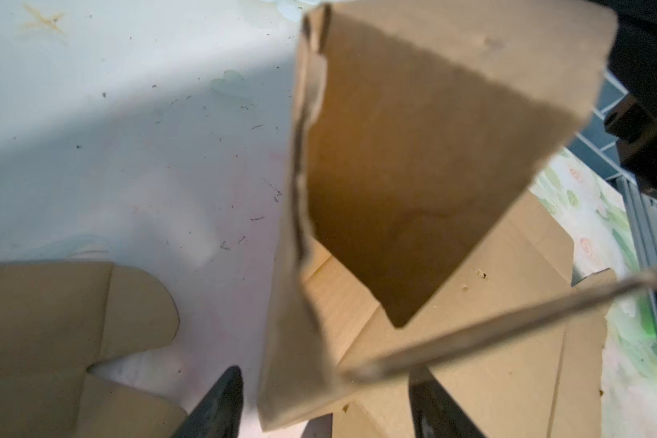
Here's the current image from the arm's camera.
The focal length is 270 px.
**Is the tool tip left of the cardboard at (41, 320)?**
No

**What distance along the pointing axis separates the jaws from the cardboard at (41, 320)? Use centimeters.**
3.9 centimeters

